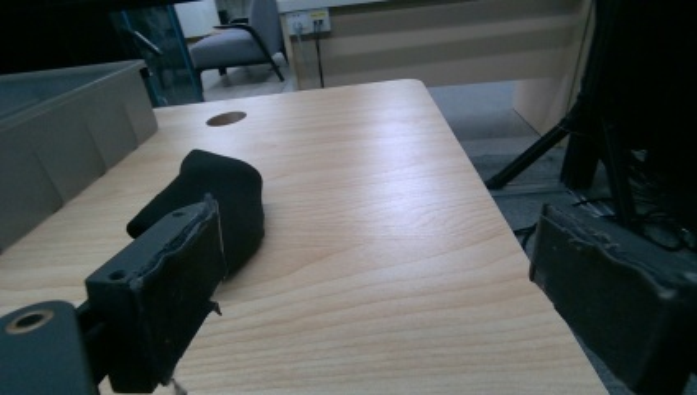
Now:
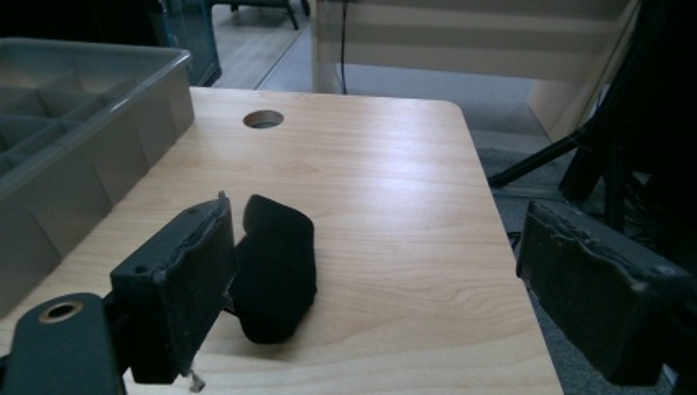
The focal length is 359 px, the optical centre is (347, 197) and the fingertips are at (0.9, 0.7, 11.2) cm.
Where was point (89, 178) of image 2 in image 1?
[32, 168]
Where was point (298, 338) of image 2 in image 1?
[241, 276]
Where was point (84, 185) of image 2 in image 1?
[26, 174]
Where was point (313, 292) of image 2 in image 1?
[260, 236]
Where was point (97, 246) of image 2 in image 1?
[46, 234]
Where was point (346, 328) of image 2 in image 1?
[296, 262]
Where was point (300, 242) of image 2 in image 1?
[243, 186]
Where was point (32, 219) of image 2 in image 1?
out of view
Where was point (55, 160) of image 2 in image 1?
out of view
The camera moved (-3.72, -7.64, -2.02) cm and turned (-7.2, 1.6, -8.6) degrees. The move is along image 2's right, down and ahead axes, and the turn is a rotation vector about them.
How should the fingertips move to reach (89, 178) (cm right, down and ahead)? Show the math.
Match in image 1: (32, 168)
Lens distortion: small
Corrected for the turn = (32, 168) rotated by (7.2, -1.6, 8.6) degrees = (17, 70)
Disparity in y = 70 - 178 = -108 px
Pixels from centre = 70 - 197 = -127 px
Depth = (focal length * move down - pixels from centre * move ahead) / disparity = (359 * (-7.64) - (-127) * (-2.02)) / (-108) = (-2742.76 - 256.54) / (-108) = -2999.3 / (-108) = 27.8 cm
Right of the camera: about -20.2 cm
Down from the camera: about -1.4 cm
From the fingertips = (right, down, depth) - fingertips = (-20.2, -1.4, 27.8) - (0.9, 0.7, 11.2) = (-21.1, -2.1, 16.6) cm
Between the fingers? no
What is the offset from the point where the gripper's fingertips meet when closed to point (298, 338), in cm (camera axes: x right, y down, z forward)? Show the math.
Match in image 1: (241, 276)
Lens distortion: small
Corrected for the turn = (241, 276) rotated by (7.2, -1.6, 8.6) degrees = (225, 213)
Disparity in y = 213 - 338 = -125 px
Pixels from centre = 213 - 197 = 16 px
Depth = (focal length * move down - pixels from centre * move ahead) / disparity = (359 * (-7.64) - 16 * (-2.02)) / (-125) = (-2742.76 - (-32.32)) / (-125) = -2710.44 / (-125) = 21.7 cm
Right of the camera = (x - centre x) * depth / focal length = (298 - 347) * 21.7 / 359 = -3.0 cm
Down from the camera = (y - centre y) * depth / focal length = (338 - 197) * 21.7 / 359 = 8.5 cm
From the fingertips = (right, down, depth) - fingertips = (-3.0, 8.5, 21.7) - (0.9, 0.7, 11.2) = (-3.9, 7.8, 10.5) cm
Between the fingers? no
